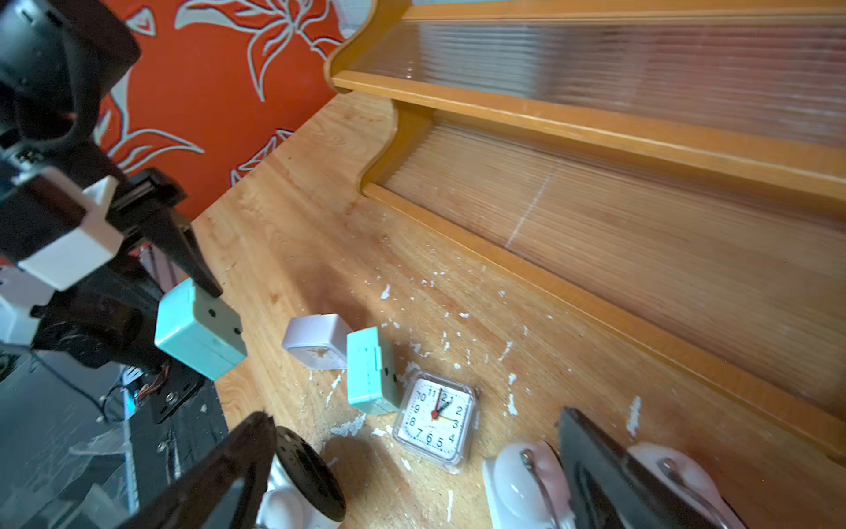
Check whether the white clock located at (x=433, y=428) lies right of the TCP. Yes
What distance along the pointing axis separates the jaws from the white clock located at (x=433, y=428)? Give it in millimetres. The white clock located at (x=433, y=428) is 102 millimetres ahead.
